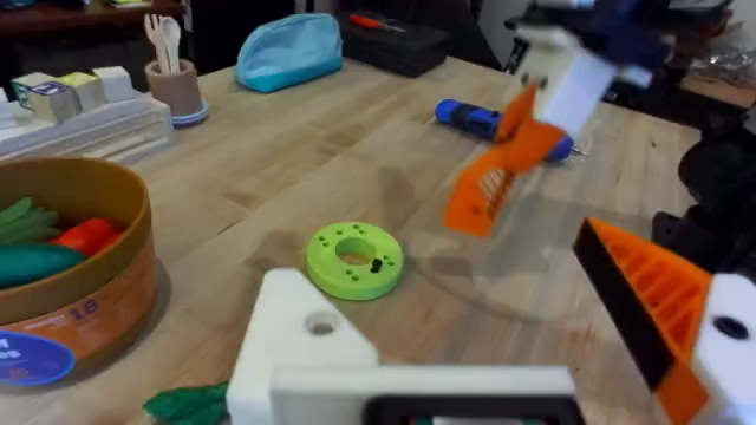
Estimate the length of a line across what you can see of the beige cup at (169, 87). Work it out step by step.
Actual size ≈ 5.6 cm
Edges: (151, 91), (197, 83)
Size in the image = sqrt((197 - 151)^2 + (91 - 83)^2) = 47 px
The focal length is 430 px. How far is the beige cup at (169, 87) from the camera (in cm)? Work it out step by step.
Distance = focal length * actual size / size in the image = 430 * 5.6 / 47 = 51.2 cm
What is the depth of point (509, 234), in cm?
47.2
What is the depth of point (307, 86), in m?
0.729
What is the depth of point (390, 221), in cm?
46.3
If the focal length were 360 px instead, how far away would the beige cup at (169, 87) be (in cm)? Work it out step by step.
Distance = focal length * actual size / size in the image = 360 * 5.6 / 47 = 42.9 cm
